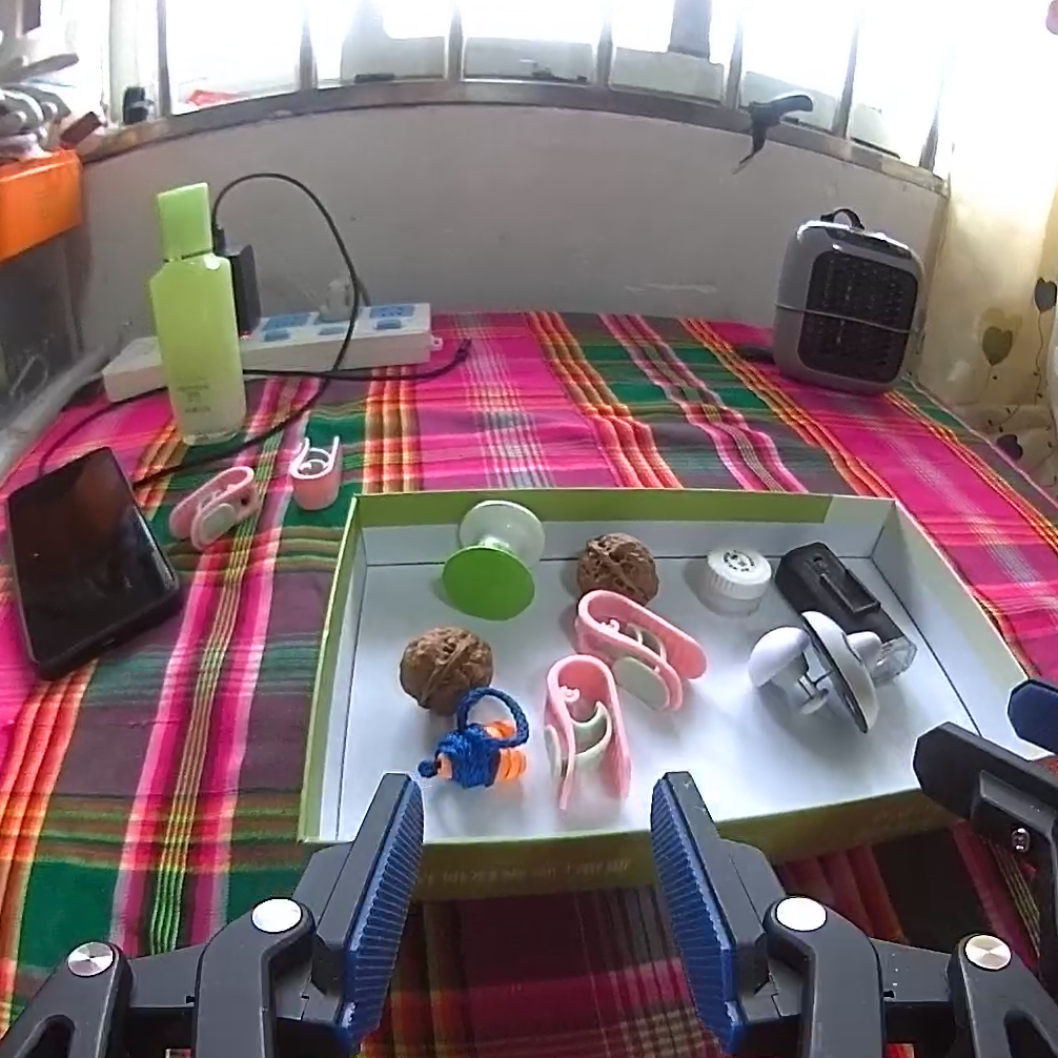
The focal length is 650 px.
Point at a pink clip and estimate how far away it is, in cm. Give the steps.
Pixel: (585, 715)
Edge pixels: (544, 737), (621, 722)
Size in the image = √((621 - 544)² + (737 - 722)²) = 78 px
Physical size ≈ 2.4 cm
Distance = focal length · physical size / size in the image = 650 · 2.4 / 78 = 20.0 cm
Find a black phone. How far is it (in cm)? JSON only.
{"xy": [94, 577], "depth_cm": 23.7}
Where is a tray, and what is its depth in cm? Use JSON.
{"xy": [795, 786], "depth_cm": 19.6}
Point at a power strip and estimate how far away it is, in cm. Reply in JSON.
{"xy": [391, 334], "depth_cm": 41.0}
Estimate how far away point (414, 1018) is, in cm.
14.1
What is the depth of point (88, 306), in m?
0.480
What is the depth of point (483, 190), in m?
0.512
